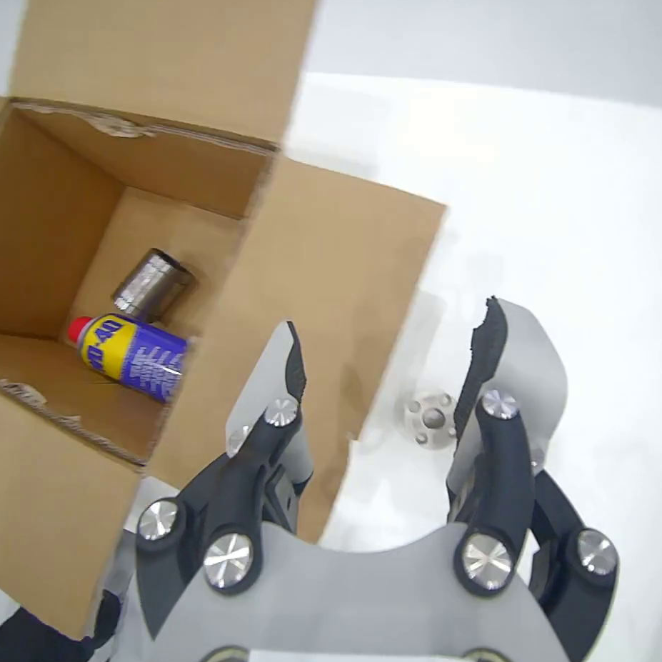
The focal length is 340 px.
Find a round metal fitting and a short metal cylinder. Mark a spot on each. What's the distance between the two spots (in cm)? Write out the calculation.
Round metal fitting: pixel (433, 420), depth ≈ 33.2 cm
Short metal cylinder: pixel (153, 284), depth ≈ 36.1 cm
Gap in the image plane ≈ 32.3 cm
Depth gap = 36.1 − 33.2 = 2.9 cm
Straight-line distance = √(gap in the image plane² + depth gap²) = √(32.3² + 2.9²) = 32.4 cm
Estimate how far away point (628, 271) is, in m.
0.34
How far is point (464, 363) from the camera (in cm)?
35.3
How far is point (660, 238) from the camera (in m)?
0.34
